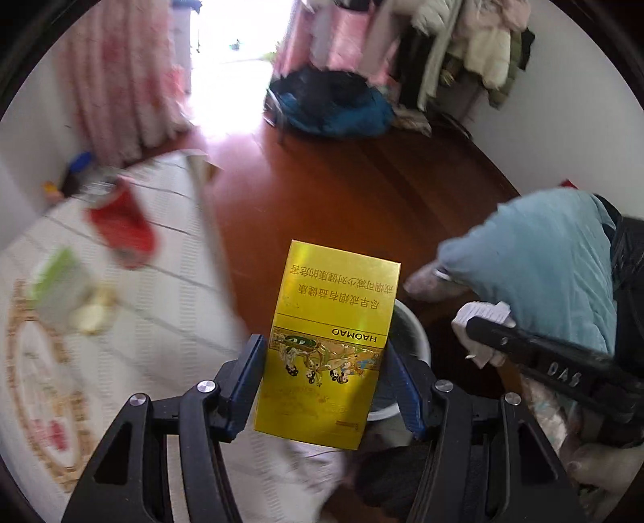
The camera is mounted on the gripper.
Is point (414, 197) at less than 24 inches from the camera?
no

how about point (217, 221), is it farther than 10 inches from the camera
yes

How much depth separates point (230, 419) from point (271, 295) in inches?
Subtracting the depth of point (230, 419) from that of point (271, 295) gives 26.1 inches.

